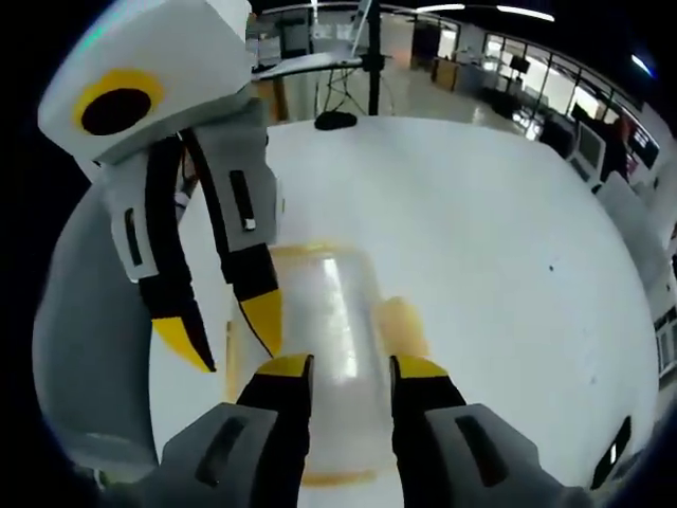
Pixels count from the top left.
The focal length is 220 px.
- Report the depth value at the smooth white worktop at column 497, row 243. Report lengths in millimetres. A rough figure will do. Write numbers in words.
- two hundred sixty-five millimetres
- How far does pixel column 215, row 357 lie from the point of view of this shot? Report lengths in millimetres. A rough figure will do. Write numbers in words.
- one hundred eighty-nine millimetres
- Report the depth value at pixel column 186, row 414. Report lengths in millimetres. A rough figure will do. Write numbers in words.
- one hundred forty-eight millimetres
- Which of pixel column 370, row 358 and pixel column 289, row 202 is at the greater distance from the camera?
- pixel column 289, row 202
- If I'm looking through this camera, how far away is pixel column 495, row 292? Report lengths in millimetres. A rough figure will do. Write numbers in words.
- two hundred twenty-five millimetres
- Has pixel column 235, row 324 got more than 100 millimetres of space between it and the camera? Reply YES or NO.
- YES
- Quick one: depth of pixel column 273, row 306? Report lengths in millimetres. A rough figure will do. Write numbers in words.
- one hundred four millimetres
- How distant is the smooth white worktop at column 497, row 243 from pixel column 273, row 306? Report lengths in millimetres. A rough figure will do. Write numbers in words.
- two hundred ninety-nine millimetres
